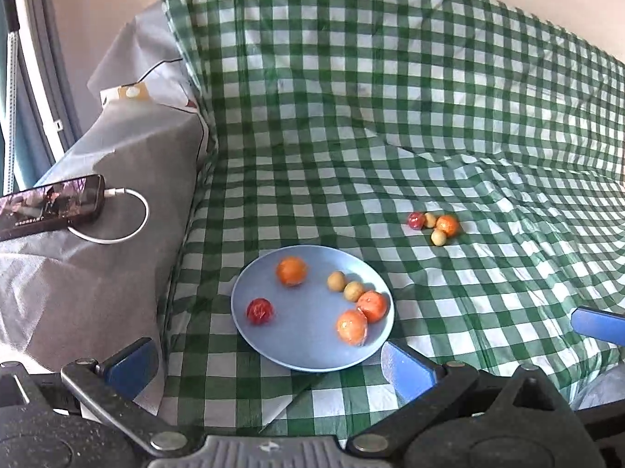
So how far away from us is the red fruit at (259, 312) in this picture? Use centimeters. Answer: approx. 38.8cm
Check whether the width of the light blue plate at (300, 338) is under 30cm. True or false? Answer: true
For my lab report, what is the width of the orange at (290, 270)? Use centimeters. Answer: approx. 3.9cm
